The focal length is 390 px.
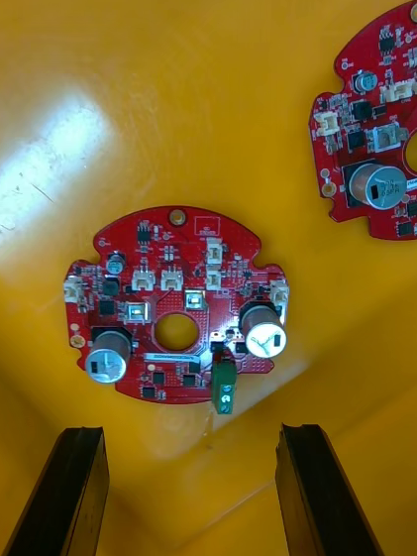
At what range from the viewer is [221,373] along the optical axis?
0.168 metres

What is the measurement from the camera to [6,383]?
0.570ft

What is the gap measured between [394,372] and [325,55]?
143mm

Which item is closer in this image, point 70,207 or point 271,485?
point 70,207

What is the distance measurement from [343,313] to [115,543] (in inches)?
5.70

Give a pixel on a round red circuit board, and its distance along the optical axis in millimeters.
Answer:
[175, 303], 161 millimeters

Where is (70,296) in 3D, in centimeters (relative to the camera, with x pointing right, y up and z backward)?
(-5.4, -0.7, -15.1)

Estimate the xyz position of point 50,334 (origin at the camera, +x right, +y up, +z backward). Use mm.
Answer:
(-70, -25, -172)

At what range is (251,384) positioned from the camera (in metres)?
0.183

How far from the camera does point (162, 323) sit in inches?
6.67

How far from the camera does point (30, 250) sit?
0.162 metres

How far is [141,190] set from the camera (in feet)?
0.522

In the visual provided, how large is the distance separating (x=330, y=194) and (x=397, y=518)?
0.131 meters

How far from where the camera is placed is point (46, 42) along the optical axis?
0.143 meters

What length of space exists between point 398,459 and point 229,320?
9.5 centimetres

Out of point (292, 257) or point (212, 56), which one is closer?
point (212, 56)

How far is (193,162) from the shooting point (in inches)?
6.22
